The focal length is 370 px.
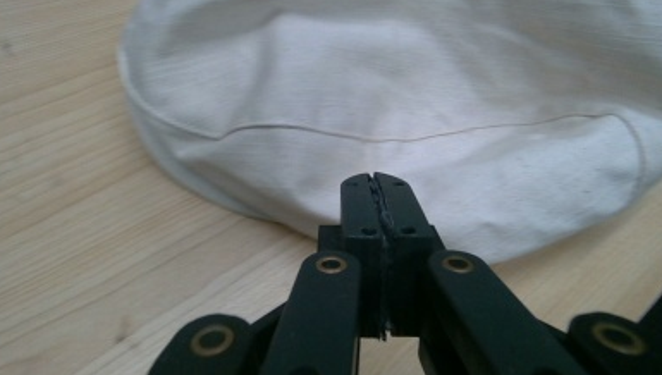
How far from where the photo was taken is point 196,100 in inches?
6.78

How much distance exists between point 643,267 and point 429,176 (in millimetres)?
110

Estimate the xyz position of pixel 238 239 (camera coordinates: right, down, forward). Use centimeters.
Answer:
(-4.0, 2.3, 16.2)

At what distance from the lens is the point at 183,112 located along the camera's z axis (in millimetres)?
169

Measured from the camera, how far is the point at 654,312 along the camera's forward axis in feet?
0.543

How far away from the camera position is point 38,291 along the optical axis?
144 mm

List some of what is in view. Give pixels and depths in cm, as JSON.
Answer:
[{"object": "cap", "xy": [415, 98], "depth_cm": 19.0}]

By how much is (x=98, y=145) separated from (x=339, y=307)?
0.549ft

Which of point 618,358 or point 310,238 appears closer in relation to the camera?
point 618,358

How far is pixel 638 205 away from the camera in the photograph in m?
0.190

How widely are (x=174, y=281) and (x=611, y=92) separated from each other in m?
0.206

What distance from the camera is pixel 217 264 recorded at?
15.6cm

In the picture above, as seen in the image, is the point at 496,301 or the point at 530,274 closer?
the point at 496,301

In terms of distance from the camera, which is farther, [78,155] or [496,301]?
[78,155]

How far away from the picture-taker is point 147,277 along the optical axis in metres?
0.151

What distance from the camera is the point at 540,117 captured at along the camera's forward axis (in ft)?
0.603

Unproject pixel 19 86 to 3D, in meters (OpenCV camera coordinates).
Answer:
(-0.161, -0.052, 0.190)
